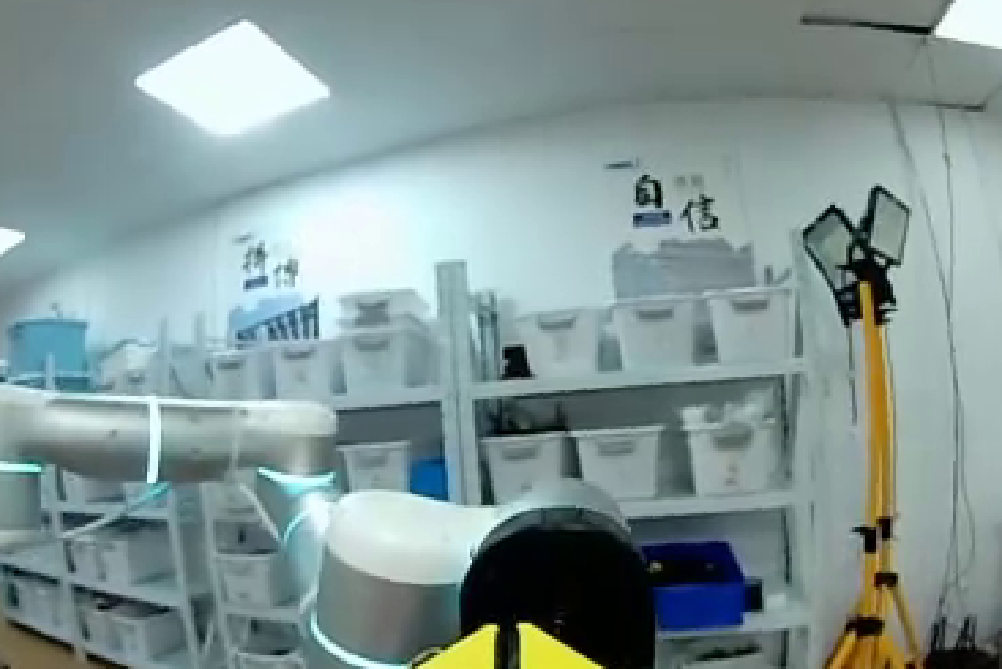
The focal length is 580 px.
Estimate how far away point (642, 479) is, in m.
1.801
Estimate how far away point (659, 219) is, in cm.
227.2
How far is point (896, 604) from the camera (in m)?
1.636
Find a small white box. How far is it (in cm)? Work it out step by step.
Location: (653, 329)
Endpoints: (619, 336), (695, 329)
Size in pixels = sqrt((695 - 619)**2 + (336 - 329)**2) = 76 px
True size ~ 25.4 cm
Distance from the camera = focal length * true size / size in pixels = 580 * 25.4 / 76 = 193.8 cm
